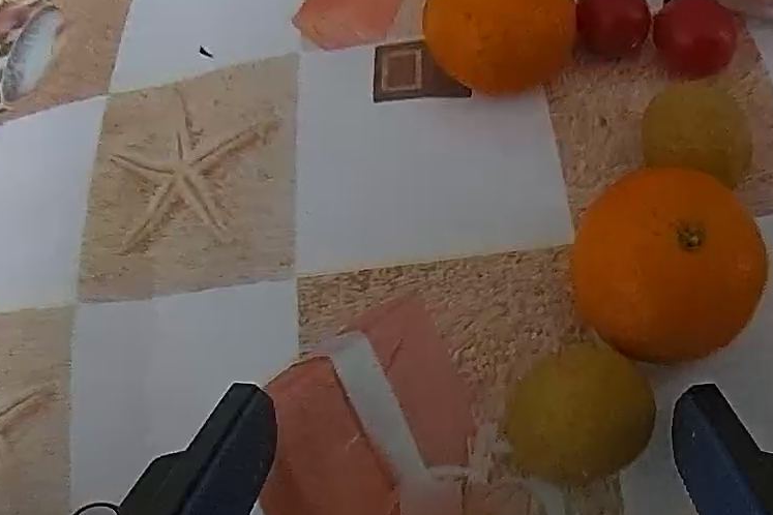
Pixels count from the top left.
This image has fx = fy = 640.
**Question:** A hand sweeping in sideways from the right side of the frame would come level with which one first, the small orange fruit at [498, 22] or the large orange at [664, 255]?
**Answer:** the large orange

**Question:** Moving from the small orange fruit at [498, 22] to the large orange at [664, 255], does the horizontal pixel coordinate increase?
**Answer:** yes

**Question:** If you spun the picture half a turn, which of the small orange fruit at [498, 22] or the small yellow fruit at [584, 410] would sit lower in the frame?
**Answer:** the small orange fruit

